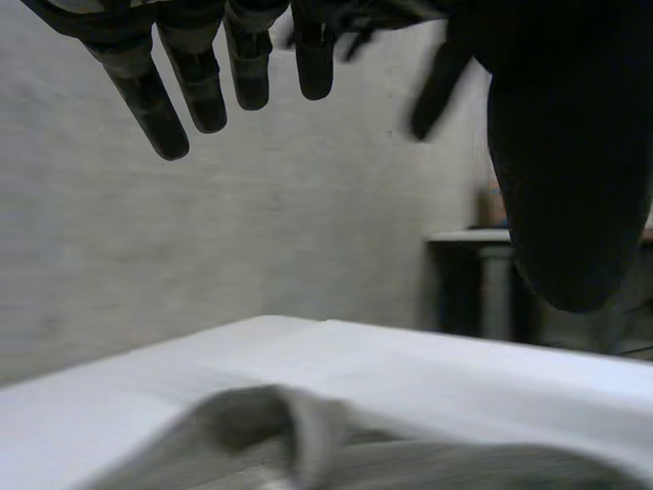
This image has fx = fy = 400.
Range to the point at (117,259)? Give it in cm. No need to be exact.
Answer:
66
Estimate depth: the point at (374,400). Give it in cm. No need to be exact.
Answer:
44
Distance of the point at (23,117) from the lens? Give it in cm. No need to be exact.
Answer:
55
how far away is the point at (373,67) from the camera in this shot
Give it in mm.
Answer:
1324
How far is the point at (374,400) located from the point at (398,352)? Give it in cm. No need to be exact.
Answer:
17
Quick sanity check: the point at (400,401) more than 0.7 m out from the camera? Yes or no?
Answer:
no
